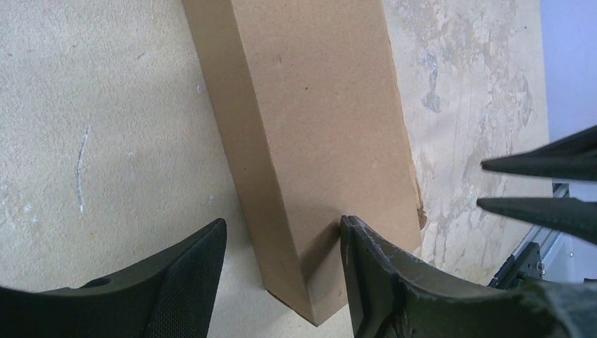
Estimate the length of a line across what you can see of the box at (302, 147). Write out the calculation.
Physical span: about 10.0 cm
Opposite edges: (230, 168), (402, 120)
Apparent span = sqrt((402 - 230)^2 + (168 - 120)^2) = 179 px
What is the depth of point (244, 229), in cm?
17.7
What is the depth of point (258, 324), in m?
0.184
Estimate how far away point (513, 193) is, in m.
0.425
